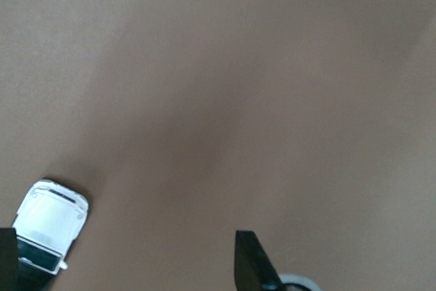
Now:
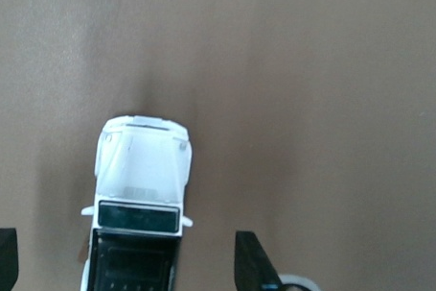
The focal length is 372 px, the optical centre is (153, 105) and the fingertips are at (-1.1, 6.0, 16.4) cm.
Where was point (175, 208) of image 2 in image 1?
[59, 254]
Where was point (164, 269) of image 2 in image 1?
out of view
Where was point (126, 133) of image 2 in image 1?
[46, 196]
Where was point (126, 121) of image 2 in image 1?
[50, 186]
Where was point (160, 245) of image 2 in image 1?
[39, 276]
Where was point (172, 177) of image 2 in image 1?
[64, 233]
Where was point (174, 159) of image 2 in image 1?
[71, 223]
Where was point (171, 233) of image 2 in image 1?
[48, 271]
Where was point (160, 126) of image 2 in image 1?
[71, 197]
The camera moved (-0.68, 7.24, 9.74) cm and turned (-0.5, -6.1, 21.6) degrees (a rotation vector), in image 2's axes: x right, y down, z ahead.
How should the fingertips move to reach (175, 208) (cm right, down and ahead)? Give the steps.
Same point in image 1: (59, 254)
Lens distortion: small
Corrected for the turn = (59, 254) rotated by (0.5, 6.1, -21.6) degrees = (159, 265)
Shift in y = 265 - 208 = 57 px
Pixels from centre = 265 - 105 = 160 px
Depth = (focal length * move down - pixels from centre * move ahead) / shift = (372 * 7.24 - 160 * 9.74) / 57 = (2693.28 - 1558.4) / 57 = 1134.88 / 57 = 19.9 cm
Right of the camera = (x - centre x) * depth / focal length = (175 - 153) * 19.9 / 372 = 1.2 cm
Down from the camera = (y - centre y) * depth / focal length = (208 - 105) * 19.9 / 372 = 5.5 cm
From the fingertips = (right, down, depth) - fingertips = (1.2, 5.5, 19.9) - (-1.1, 6.0, 16.4) = (2.3, -0.5, 3.5) cm
Between the fingers? no
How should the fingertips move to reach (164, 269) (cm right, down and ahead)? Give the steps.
Same point in image 1: out of view, so can't triangulate
Depth: about 18.4 cm
Right of the camera = (x - centre x) * depth / focal length = (164 - 153) * 18.4 / 372 = 0.5 cm
Down from the camera = (y - centre y) * depth / focal length = (269 - 105) * 18.4 / 372 = 8.1 cm
From the fingertips = (right, down, depth) - fingertips = (0.5, 8.1, 18.4) - (-1.1, 6.0, 16.4) = (1.6, 2.1, 2.0) cm
Between the fingers? no
